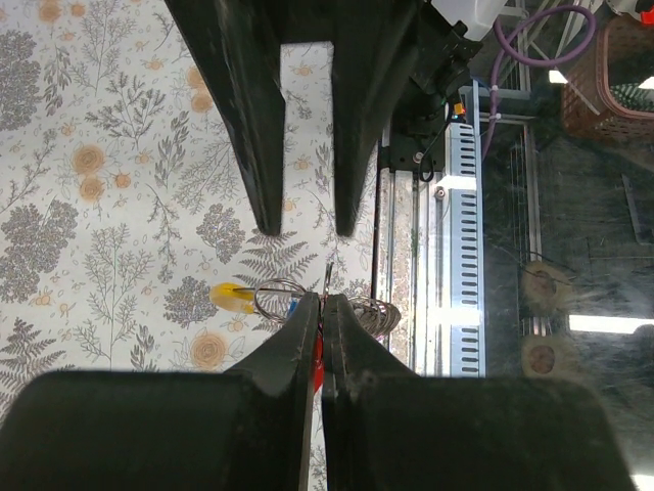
the spot at <318, 451>/the spot at <540, 269> farther from lens = spot at <540, 269>
range to the spot at <380, 413> (m) = 0.03
the spot at <311, 464> camera distance (m) = 0.08
